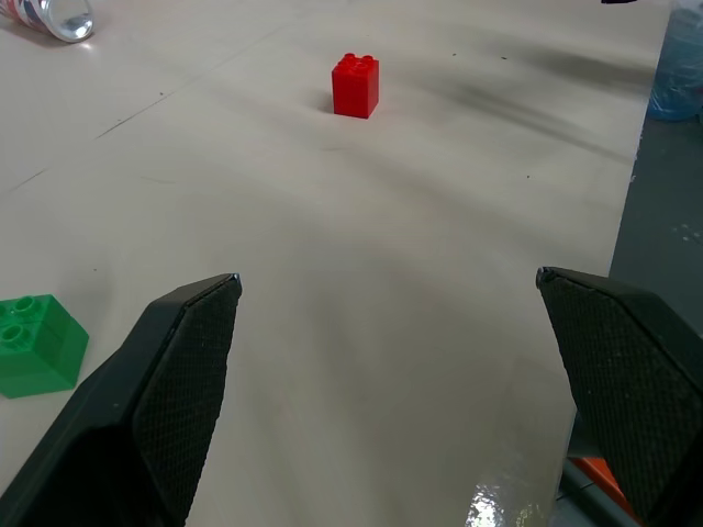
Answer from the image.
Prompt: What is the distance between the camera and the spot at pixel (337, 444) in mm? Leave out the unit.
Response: 177

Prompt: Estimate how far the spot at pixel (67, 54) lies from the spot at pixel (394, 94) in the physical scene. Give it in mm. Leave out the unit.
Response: 363

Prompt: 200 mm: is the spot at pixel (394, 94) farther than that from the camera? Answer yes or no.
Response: Yes

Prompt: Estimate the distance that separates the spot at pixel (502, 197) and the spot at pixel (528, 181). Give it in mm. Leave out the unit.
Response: 27

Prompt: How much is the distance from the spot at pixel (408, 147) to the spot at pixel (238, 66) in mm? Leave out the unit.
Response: 210

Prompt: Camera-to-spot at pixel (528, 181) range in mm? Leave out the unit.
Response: 293

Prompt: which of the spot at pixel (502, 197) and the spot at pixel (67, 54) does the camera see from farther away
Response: spot at pixel (67, 54)

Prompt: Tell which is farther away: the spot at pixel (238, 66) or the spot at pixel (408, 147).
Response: spot at pixel (238, 66)

